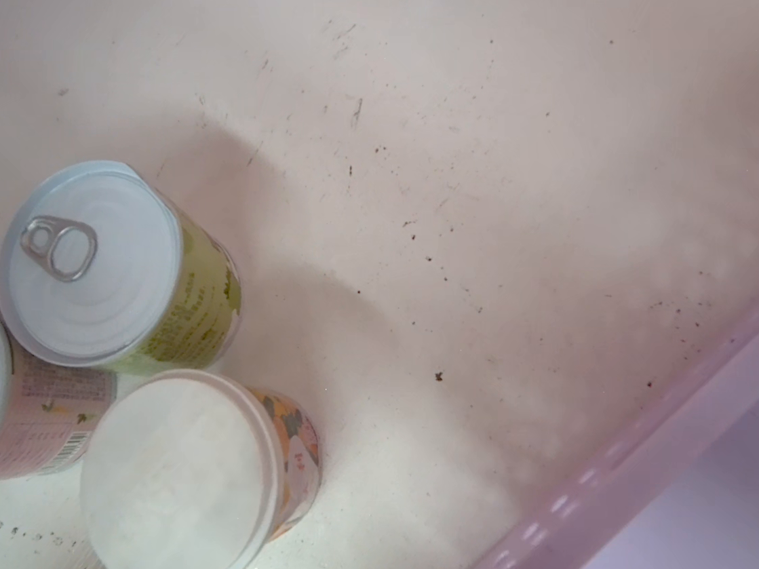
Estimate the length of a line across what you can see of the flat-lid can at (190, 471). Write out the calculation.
Real span ~ 6.4 cm
Edge pixels: (124, 397), (260, 551)
Apparent span = sqrt((260 - 124)**2 + (551 - 397)**2) = 205 px
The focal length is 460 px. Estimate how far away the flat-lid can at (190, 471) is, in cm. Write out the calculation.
Distance = focal length * real span / apparent span = 460 * 6.4 / 205 = 14.4 cm
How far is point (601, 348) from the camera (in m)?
0.206
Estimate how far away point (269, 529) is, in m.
0.143
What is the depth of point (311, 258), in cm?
22.9
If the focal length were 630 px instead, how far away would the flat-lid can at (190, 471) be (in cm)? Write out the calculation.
Distance = focal length * real span / apparent span = 630 * 6.4 / 205 = 19.7 cm
